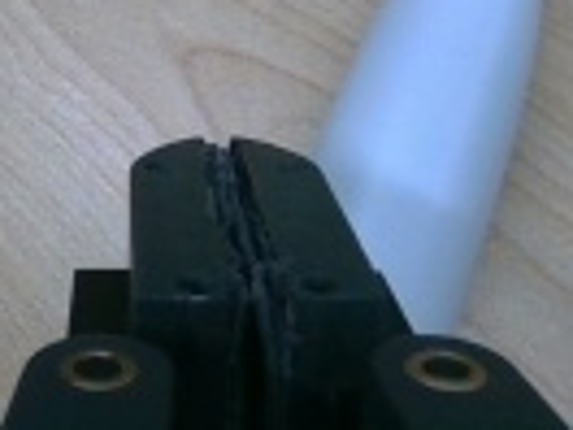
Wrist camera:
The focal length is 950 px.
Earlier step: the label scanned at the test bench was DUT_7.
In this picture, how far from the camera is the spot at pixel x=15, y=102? 14.9 centimeters
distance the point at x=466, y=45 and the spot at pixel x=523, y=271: 3.2 centimeters
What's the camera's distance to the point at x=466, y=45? 13.8 centimeters
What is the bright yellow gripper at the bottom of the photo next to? The gripper is black, not yellow; it's by a pale blue object.
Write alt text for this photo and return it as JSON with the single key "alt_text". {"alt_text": "Black gripper jaws in front of a smooth, pale blue object on a wood-grain surface"}
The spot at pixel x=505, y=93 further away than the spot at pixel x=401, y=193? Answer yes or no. Yes
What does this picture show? A close-up view of a dark gripper with its jaws together, with a smooth, pale bluish object lying behind it on a surface with wood grain.
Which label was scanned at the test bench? The label scanned at the test bench was DUT_7.
